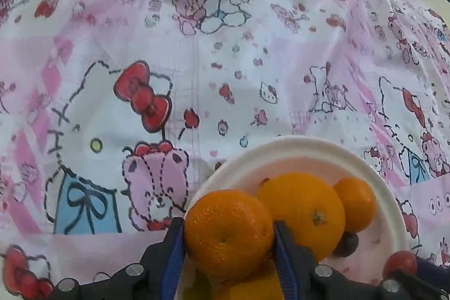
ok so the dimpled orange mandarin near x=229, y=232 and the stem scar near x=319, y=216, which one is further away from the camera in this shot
the stem scar

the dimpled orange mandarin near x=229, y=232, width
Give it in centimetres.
4.1 cm

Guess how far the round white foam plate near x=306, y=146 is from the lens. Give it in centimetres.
17.1 cm

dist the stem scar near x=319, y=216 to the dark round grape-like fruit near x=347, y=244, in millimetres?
71 mm

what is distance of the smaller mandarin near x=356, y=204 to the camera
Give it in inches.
5.9 in

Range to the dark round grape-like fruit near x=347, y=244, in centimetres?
16.6 cm

